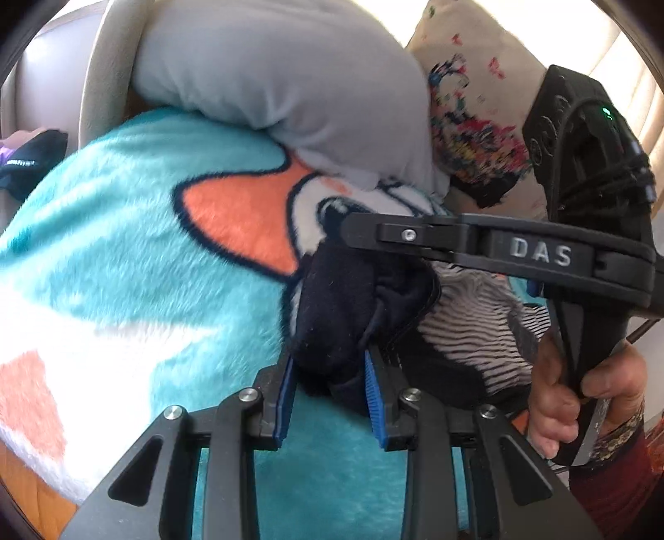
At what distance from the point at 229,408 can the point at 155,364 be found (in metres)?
0.05

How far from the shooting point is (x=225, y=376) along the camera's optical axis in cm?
10.5

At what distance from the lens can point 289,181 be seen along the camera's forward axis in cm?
21.5

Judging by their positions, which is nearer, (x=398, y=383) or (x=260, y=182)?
(x=398, y=383)

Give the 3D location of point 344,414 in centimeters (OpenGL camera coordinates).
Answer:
(0.8, -7.2, -12.1)

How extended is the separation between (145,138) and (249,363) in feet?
0.66

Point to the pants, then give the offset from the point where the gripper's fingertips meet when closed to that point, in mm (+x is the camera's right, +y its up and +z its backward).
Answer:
(353,308), offset (12, 20, 7)

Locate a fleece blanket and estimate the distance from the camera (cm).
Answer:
[125,249], 10.4 cm

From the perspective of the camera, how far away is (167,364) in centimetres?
9.4

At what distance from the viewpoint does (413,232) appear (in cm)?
10.9

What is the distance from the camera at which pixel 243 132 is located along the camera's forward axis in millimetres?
227

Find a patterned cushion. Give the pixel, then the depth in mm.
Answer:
(477, 125), 232 mm

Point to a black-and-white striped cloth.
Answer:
(469,328)

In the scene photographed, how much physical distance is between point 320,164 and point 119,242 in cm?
20.3

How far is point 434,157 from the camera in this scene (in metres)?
0.31

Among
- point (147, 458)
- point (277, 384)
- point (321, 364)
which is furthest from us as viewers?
point (321, 364)

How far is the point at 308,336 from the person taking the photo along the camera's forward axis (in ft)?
0.34

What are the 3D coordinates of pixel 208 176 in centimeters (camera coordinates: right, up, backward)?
(-9.1, 7.5, -16.4)

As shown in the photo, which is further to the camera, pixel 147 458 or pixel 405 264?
pixel 405 264

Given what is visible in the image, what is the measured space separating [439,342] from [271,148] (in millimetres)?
237

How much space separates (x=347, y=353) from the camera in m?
0.11
